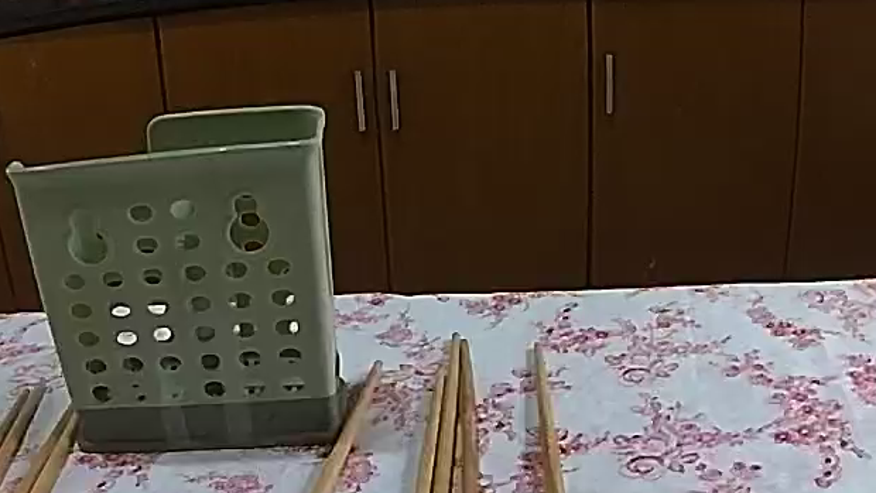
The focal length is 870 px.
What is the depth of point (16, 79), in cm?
145.3
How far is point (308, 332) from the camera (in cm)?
36.9
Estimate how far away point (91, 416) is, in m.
0.387
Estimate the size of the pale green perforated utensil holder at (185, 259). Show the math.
True size ~ 15.4 cm
Opposite edges: (163, 114), (189, 448)
Apparent size = sqrt((189 - 163)**2 + (448 - 114)**2) = 335 px
